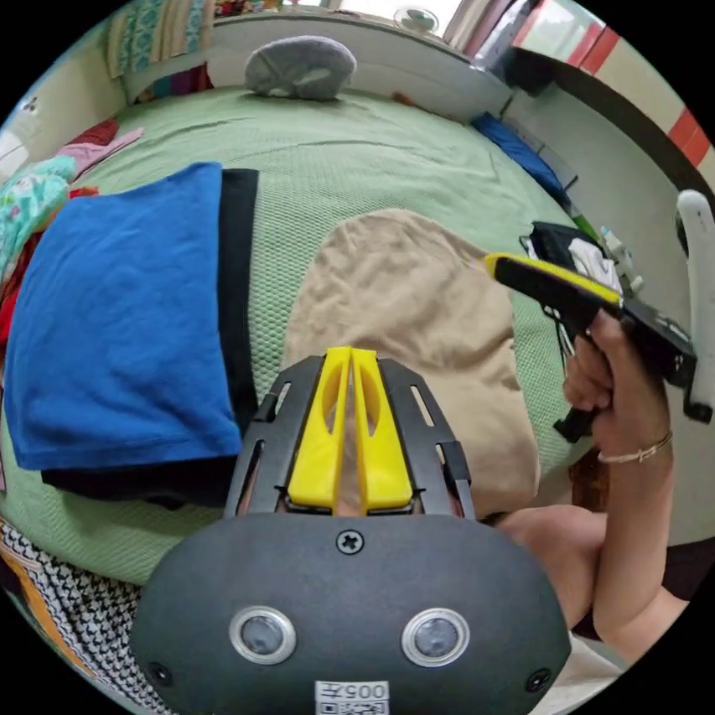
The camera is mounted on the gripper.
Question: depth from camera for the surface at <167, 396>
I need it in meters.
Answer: approximately 0.125 metres

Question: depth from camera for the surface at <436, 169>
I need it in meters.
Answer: approximately 0.439 metres

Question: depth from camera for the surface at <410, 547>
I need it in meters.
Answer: approximately 0.044 metres

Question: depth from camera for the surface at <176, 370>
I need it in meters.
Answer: approximately 0.128 metres

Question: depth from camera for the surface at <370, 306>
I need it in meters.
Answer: approximately 0.258 metres

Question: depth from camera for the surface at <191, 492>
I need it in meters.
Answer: approximately 0.127 metres

